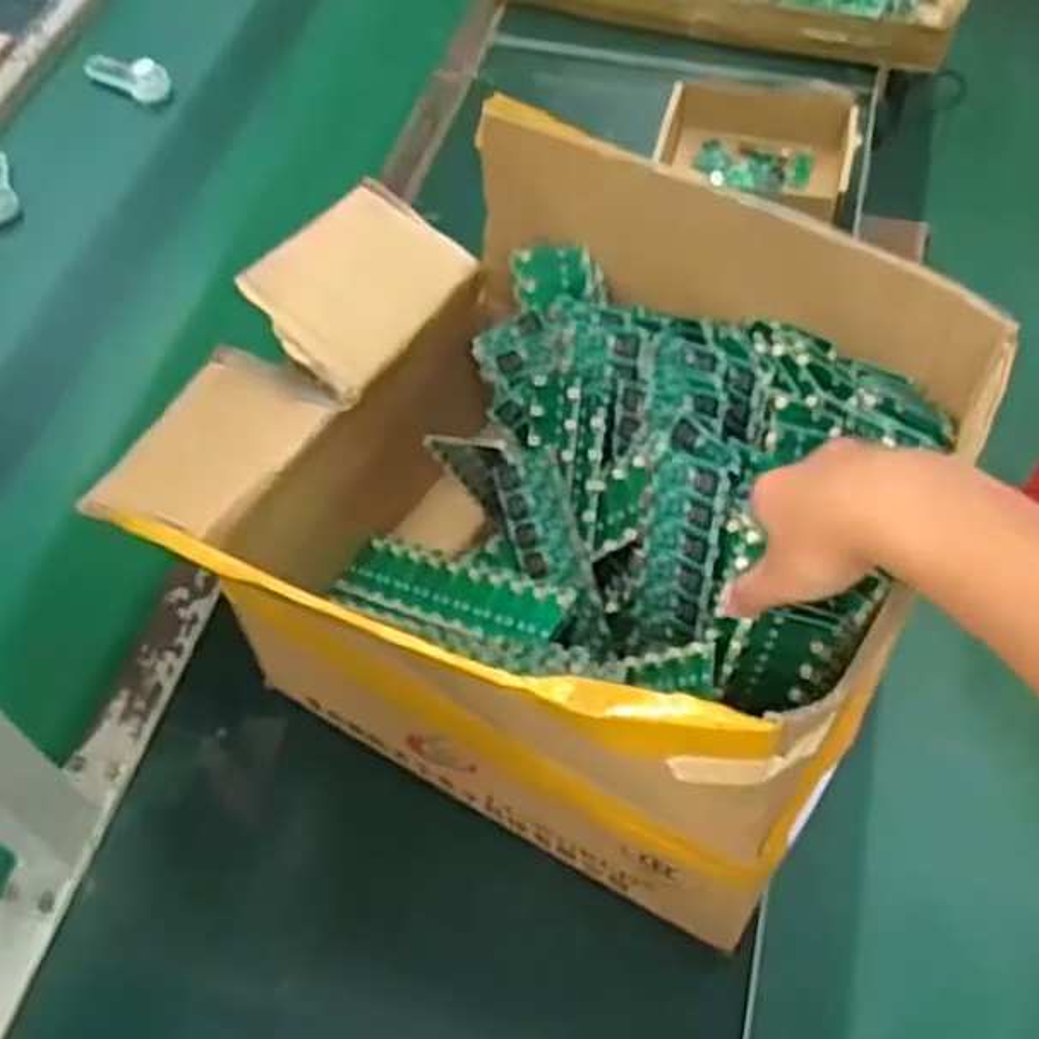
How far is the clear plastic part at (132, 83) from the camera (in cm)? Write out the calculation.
Endpoints: (87, 57), (171, 96)
True size ~ 9.2 cm
Apparent size = sqrt((171 - 87)**2 + (96 - 57)**2) = 93 px
Focal length ~ 1100 px
Distance = focal length * true size / apparent size = 1100 * 9.2 / 93 = 108.8 cm
